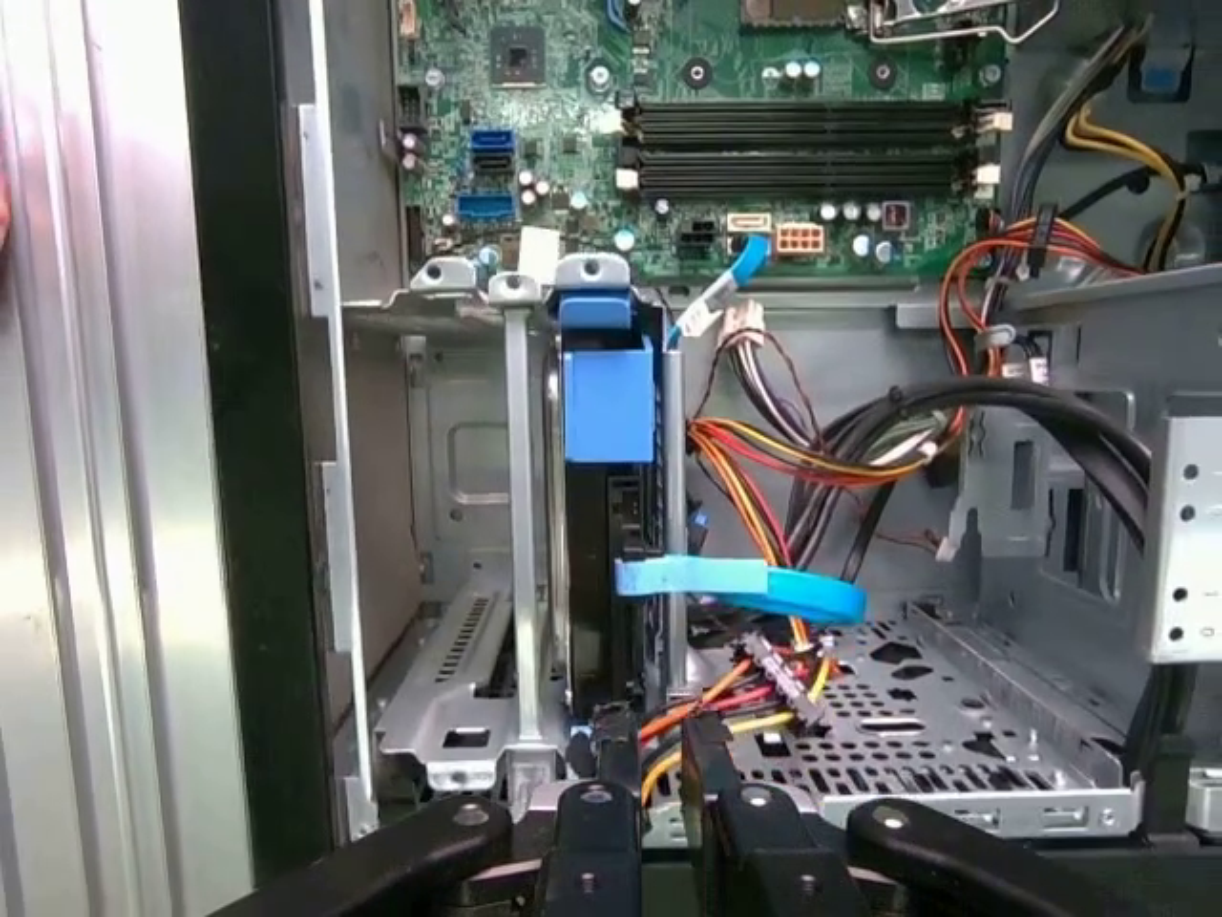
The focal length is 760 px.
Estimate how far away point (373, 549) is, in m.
0.263
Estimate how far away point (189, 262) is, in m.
0.328
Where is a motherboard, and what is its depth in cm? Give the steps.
Location: (659, 132)
Edge pixels: (400, 142), (993, 142)
Size in pixels = 993 - 400 = 593 px
Real size ~ 23.8 cm
Distance from the camera = focal length * real size / size in pixels = 760 * 23.8 / 593 = 30.5 cm
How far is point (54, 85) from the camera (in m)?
0.317
